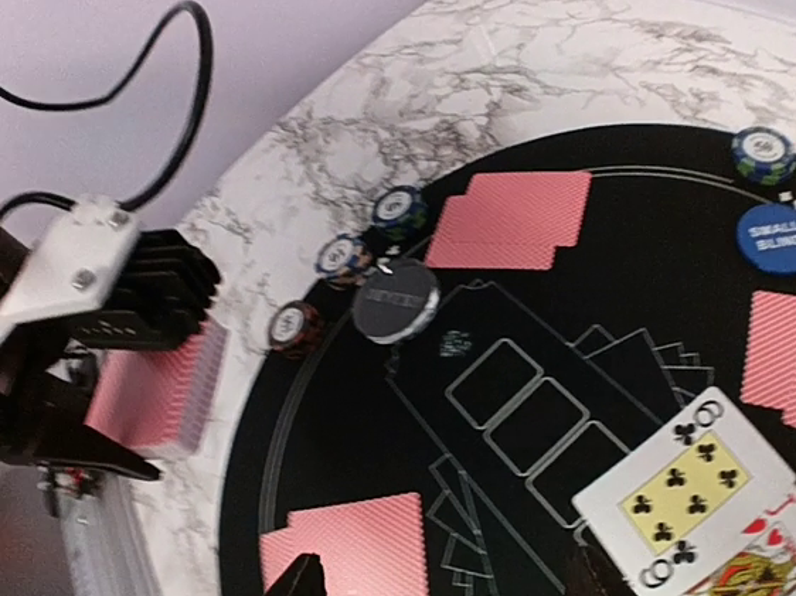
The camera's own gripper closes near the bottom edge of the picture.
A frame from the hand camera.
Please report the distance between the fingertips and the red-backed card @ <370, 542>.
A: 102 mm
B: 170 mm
B
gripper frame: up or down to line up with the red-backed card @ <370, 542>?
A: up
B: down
B
